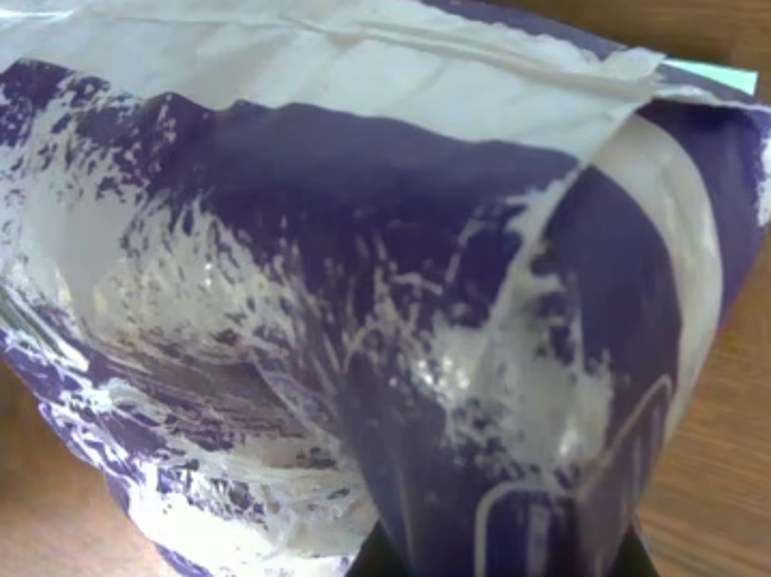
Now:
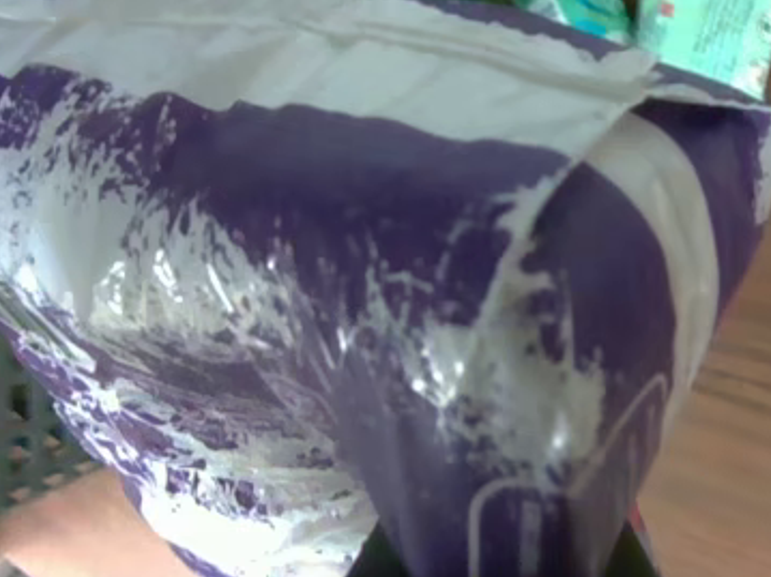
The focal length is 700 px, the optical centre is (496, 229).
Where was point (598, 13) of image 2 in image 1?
hidden
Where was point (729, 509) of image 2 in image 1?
out of view
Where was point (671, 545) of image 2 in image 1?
out of view
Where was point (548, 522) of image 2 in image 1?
on the gripper
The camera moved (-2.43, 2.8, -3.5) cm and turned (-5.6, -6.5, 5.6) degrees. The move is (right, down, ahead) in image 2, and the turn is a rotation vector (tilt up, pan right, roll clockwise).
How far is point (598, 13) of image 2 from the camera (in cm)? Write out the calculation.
In image 1: hidden, so can't triangulate
Depth by eye: about 29.7 cm
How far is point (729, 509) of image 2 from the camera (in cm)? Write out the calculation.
In image 1: out of view, so can't triangulate
Depth by eye: about 31.8 cm
